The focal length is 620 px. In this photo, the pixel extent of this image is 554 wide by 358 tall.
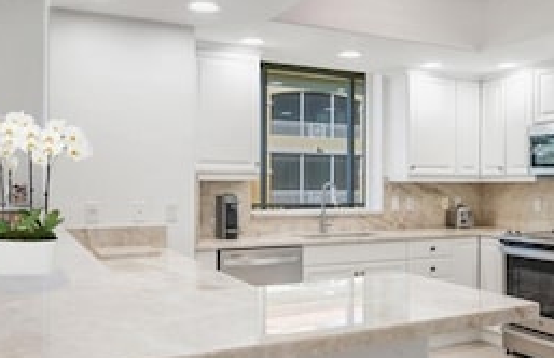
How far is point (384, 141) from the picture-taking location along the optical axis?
534 cm

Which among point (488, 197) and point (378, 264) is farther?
point (488, 197)

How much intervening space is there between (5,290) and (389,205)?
4.20 m

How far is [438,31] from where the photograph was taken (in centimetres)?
418

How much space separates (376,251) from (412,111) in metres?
1.23

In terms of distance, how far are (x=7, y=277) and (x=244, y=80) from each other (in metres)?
2.96

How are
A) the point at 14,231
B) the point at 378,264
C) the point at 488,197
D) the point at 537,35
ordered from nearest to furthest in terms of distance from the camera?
the point at 14,231, the point at 537,35, the point at 378,264, the point at 488,197

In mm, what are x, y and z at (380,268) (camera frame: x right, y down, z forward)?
(796, 683, 4617)

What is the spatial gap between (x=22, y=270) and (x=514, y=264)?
372cm

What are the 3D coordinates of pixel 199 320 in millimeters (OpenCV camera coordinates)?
(-138, 258, 1128)

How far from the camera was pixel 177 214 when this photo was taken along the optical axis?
12.3ft

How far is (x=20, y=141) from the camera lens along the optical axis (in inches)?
79.7

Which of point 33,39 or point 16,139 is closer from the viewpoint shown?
point 16,139

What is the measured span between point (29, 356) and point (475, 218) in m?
5.30

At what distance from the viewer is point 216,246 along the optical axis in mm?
4068

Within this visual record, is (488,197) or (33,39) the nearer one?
(33,39)

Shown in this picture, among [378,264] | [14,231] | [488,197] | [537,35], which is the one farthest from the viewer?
[488,197]

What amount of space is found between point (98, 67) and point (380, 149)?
8.70ft

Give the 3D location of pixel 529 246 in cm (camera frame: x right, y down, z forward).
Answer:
(186, 50, 441)

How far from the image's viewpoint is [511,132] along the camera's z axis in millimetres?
4973

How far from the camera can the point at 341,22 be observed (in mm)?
3878

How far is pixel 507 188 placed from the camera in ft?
18.0

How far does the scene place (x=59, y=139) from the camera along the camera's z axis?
2.07 m
